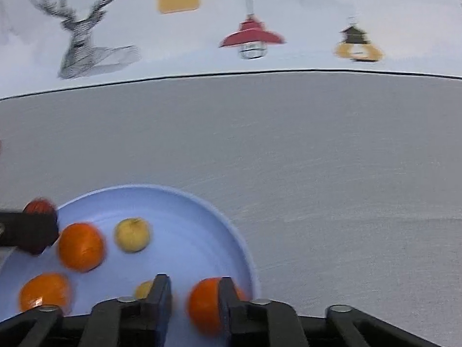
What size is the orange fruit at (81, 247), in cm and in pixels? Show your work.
Actual size ≈ 3.6 cm
Edge pixels: (81, 222), (81, 271)
Size in pixels = 271 - 222 = 49 px
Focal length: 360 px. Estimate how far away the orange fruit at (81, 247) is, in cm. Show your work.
Distance = focal length * actual size / size in pixels = 360 * 3.6 / 49 = 26.4 cm
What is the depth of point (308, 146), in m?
0.32
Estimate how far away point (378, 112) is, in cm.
32.9
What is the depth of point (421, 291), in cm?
21.2
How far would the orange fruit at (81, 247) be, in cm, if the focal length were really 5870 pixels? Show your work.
Distance = focal length * actual size / size in pixels = 5870 * 3.6 / 49 = 431.3 cm
